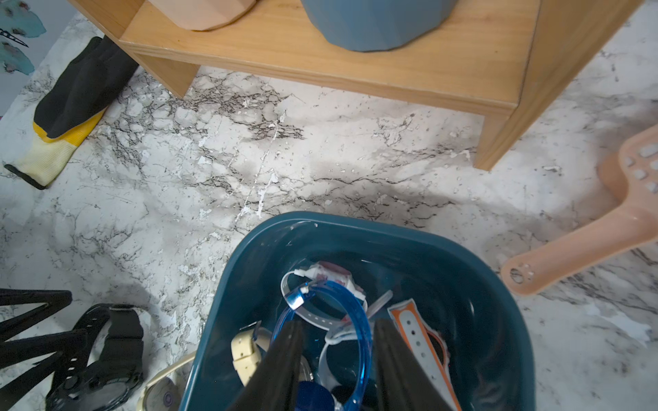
1. distance from fingertips to the translucent blue watch strap @ (350, 302), in centimetres? Roughly is fine.
About 5 centimeters from the translucent blue watch strap @ (350, 302).
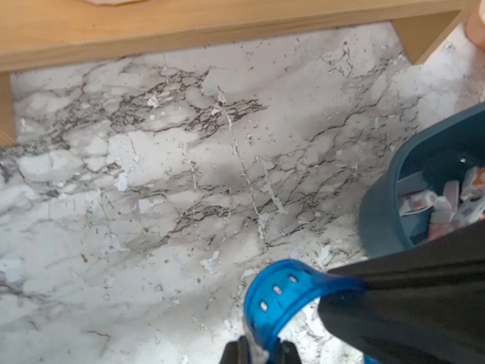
2. distance from fingertips to the watch @ (279, 289), in centimetres? Roughly is fine.
About 2 centimeters from the watch @ (279, 289).
